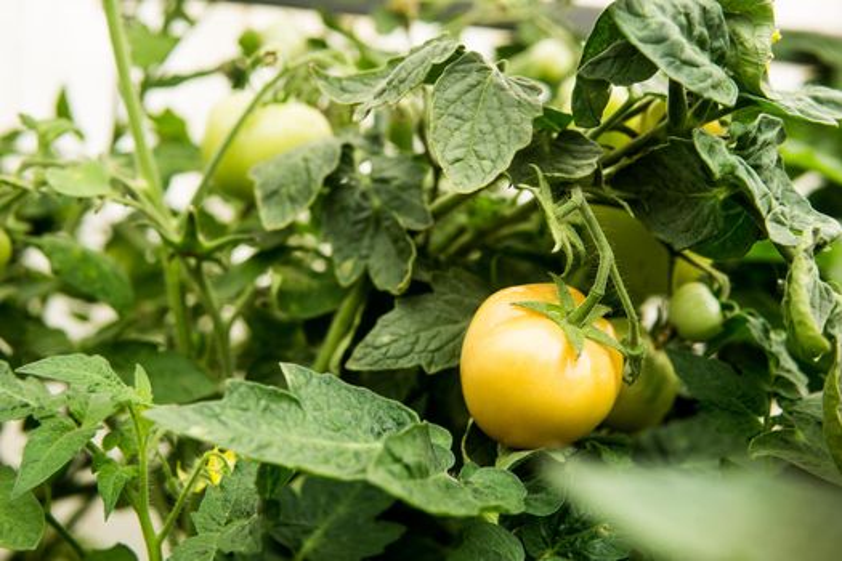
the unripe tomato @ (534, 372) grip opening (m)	0.065
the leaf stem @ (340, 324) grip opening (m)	0.010
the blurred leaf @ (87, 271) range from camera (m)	0.792
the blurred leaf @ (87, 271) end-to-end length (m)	0.062
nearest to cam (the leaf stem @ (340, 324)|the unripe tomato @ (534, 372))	unripe tomato
